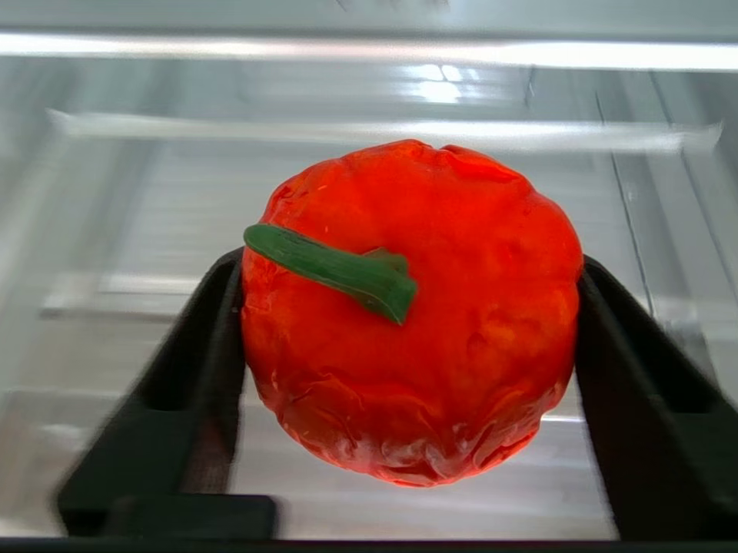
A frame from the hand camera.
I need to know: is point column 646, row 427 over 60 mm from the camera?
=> yes
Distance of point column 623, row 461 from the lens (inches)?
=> 3
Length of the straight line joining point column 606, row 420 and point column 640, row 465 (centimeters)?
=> 1
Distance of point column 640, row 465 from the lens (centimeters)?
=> 8
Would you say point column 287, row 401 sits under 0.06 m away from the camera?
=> no
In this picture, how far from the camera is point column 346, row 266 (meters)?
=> 0.08
